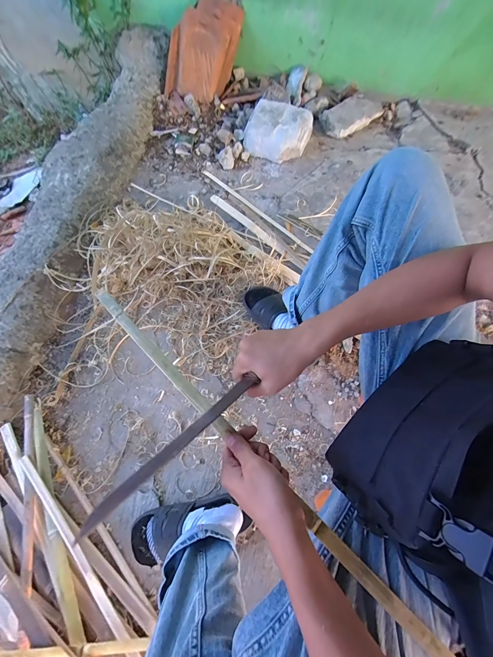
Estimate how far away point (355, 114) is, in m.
1.129
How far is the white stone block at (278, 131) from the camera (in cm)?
111.1
